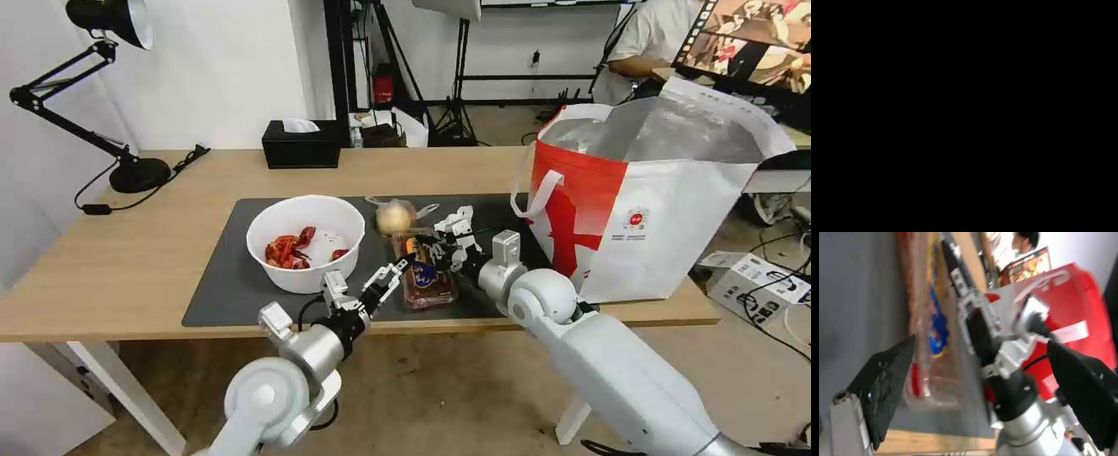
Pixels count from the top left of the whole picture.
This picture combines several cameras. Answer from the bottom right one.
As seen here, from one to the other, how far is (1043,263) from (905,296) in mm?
1618

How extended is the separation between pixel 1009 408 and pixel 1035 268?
156.7 cm

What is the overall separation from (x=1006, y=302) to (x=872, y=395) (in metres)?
0.40

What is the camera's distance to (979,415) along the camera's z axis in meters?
0.33

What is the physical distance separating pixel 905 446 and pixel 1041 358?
0.29 m

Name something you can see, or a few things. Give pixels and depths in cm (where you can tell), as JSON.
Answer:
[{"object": "clear tray", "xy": [928, 306]}, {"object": "red-and-white takeout bag", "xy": [1080, 299], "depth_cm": 32.5}]

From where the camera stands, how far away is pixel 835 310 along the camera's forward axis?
12.8 centimetres

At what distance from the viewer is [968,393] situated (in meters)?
0.31

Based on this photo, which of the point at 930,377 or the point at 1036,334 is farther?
the point at 1036,334

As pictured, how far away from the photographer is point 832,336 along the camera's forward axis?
12.2 cm

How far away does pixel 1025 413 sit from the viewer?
0.20 metres

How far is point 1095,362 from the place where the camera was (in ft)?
0.31

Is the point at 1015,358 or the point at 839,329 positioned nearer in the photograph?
the point at 839,329

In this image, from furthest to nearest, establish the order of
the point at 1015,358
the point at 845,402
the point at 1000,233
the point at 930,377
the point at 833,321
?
the point at 1000,233 > the point at 1015,358 > the point at 930,377 > the point at 833,321 > the point at 845,402

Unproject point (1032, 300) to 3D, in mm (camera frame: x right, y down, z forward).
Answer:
(76, -39, 204)

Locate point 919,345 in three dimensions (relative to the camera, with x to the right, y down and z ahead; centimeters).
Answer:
(-4.5, 0.1, 15.9)

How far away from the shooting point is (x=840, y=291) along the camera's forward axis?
0.441 ft

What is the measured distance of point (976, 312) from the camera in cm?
20.0
